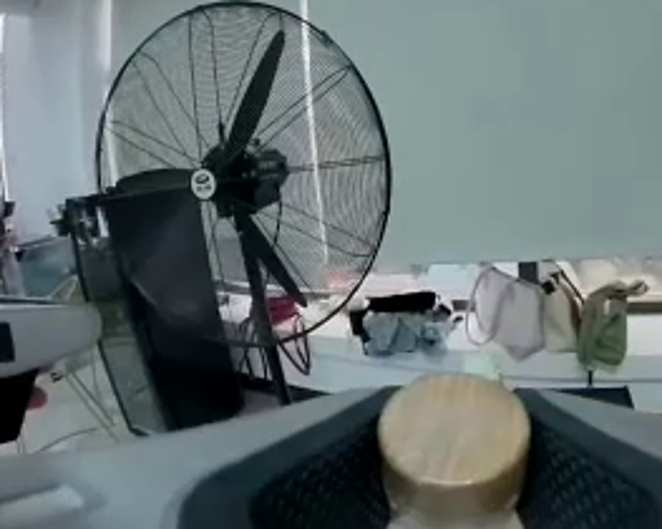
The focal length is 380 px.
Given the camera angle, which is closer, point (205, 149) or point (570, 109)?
point (205, 149)

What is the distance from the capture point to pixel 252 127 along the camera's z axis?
0.809 meters

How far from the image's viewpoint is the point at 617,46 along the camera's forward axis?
837 mm

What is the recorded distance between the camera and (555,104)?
1.010m

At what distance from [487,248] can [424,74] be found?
676 millimetres

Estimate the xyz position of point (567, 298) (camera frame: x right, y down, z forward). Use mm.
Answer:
(682, 121, 981)

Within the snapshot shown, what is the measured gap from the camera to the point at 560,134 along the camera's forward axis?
103.1 centimetres

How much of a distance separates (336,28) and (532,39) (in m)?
0.767

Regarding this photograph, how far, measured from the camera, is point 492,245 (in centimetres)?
127.8

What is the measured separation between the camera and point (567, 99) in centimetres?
98.3

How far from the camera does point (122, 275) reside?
136.1 cm

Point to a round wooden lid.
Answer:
(451, 447)

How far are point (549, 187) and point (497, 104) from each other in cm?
34.2

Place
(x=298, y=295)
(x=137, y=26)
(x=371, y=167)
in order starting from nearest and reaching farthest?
1. (x=371, y=167)
2. (x=298, y=295)
3. (x=137, y=26)

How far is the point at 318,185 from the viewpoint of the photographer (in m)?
0.857

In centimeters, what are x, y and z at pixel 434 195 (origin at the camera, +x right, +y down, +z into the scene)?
(36.7, -25.1, 134.1)

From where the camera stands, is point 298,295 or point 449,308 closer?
point 298,295

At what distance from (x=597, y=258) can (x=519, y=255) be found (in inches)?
11.02
